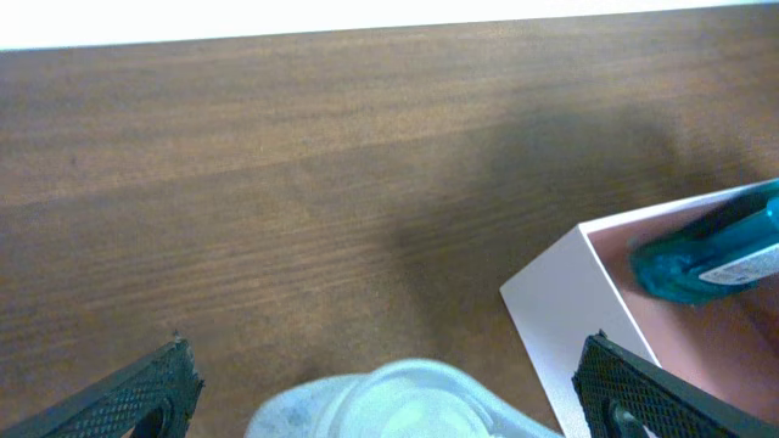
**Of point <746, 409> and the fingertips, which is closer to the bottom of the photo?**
point <746, 409>

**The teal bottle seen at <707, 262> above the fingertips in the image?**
yes

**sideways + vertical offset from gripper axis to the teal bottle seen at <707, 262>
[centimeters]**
right by 20; down by 6

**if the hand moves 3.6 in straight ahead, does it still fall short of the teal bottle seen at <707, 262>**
yes

